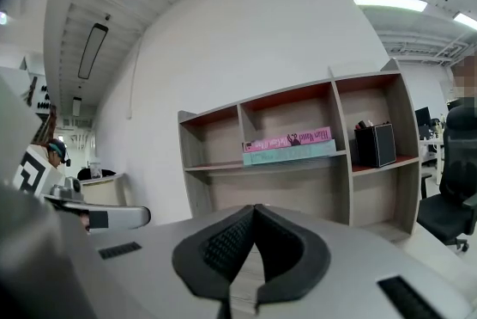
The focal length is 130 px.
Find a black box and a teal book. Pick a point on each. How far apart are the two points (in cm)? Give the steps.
Black box: at (368, 143), depth ≈ 30.7 cm
Teal book: at (323, 149), depth ≈ 29.0 cm
Offset in the image plane ≈ 17.1 cm
Depth offset = 30.7 − 29.0 = 1.7 cm
Straight-line distance = √(offset in the image plane² + depth offset²) = √(17.1² + 1.7²) = 17.2 cm
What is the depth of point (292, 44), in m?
0.517
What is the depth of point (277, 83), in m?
0.544
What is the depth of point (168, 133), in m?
0.829
